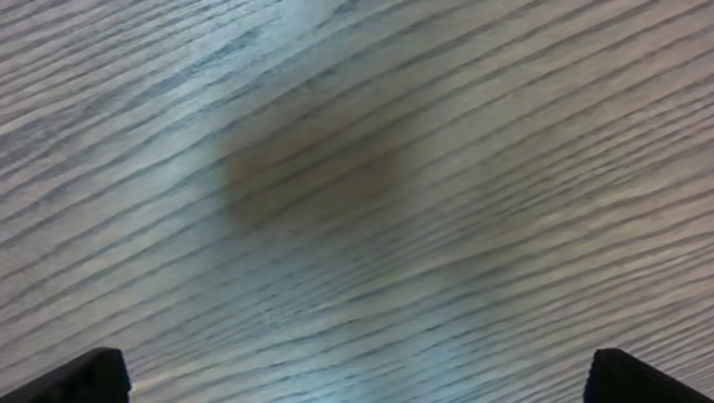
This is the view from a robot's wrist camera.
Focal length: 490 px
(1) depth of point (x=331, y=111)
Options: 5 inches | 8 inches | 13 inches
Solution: 8 inches
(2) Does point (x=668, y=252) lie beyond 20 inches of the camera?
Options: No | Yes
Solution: No
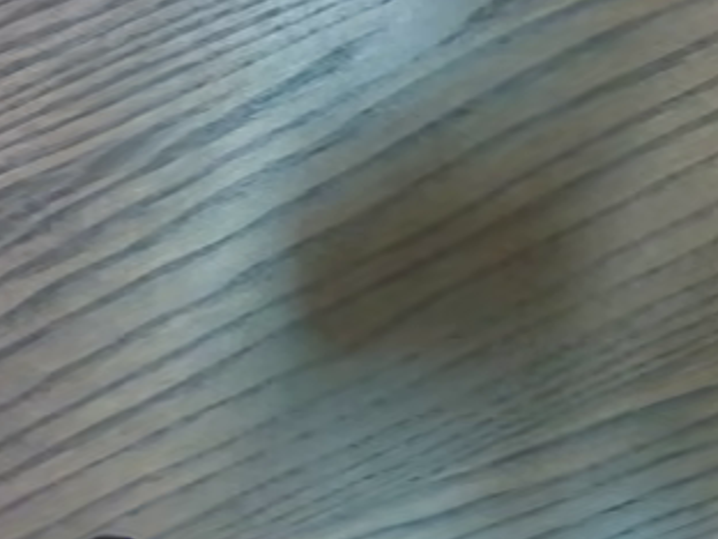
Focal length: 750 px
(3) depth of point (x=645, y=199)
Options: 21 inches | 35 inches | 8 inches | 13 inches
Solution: 8 inches
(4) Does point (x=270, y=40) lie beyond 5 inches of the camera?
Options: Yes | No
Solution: Yes
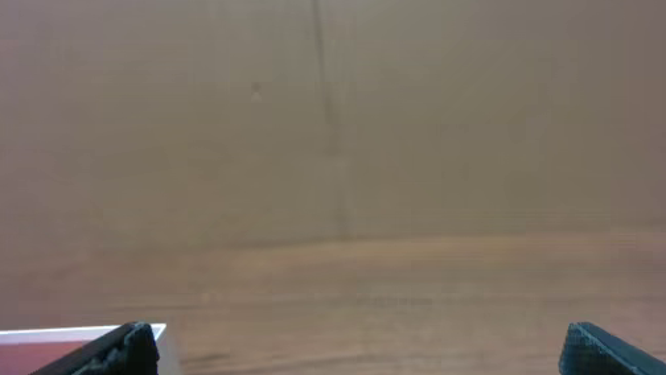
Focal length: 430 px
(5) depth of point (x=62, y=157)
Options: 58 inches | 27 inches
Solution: 27 inches
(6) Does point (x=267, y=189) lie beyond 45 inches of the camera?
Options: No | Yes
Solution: No
